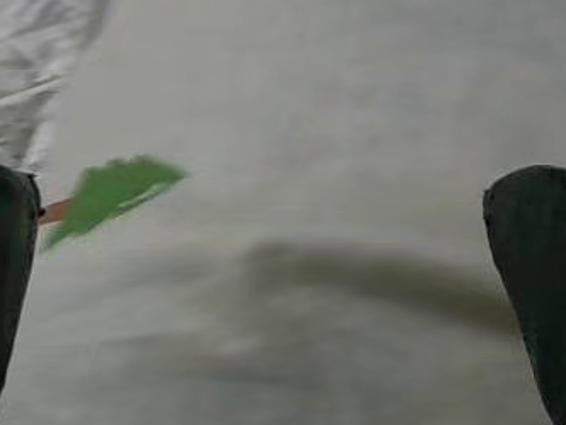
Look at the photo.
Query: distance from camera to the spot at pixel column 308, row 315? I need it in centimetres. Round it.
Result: about 17 centimetres
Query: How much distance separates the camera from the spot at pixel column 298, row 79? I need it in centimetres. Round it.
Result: about 22 centimetres
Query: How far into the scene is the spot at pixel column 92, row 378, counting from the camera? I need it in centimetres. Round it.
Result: about 18 centimetres
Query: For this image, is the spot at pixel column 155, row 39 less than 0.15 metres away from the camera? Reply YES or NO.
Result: NO
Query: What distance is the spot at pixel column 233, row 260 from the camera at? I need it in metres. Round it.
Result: about 0.18 metres
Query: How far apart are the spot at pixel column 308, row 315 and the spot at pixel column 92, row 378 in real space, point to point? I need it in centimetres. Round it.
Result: about 6 centimetres
